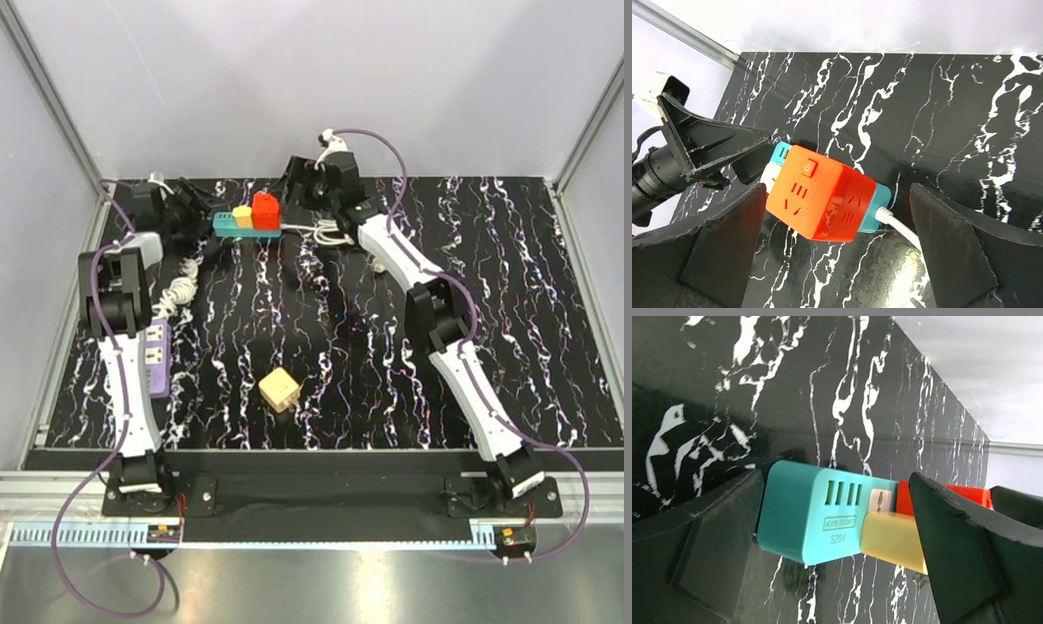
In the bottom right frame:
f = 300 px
Figure out whether the smaller yellow plug at pixel [893, 540] lies left or right of the hand.
right
